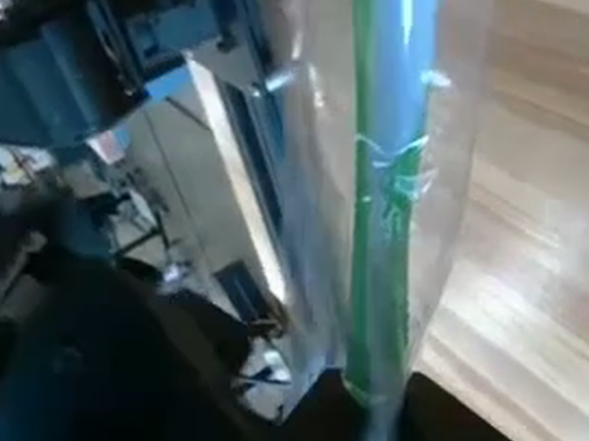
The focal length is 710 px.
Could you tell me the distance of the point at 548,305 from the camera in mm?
356

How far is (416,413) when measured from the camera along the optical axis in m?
0.084

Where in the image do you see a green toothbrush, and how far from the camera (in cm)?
(383, 192), 9.1 cm

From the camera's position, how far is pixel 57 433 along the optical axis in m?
0.126

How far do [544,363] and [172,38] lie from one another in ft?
0.986

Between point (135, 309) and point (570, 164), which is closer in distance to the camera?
point (135, 309)

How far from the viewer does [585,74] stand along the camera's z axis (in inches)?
10.12

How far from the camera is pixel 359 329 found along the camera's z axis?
9.3cm

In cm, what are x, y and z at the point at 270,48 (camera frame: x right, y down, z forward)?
(-1.5, -11.2, 47.9)

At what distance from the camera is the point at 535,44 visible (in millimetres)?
272

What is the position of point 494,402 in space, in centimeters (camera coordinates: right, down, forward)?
(14.0, 12.8, 47.8)

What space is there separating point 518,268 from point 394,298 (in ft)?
0.957

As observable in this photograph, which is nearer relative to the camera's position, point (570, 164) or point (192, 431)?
point (192, 431)

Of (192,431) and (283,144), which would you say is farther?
(283,144)

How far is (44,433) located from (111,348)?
1.9 cm

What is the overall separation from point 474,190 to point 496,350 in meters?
0.128

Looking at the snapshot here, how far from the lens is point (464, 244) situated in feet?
1.322

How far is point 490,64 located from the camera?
0.304m
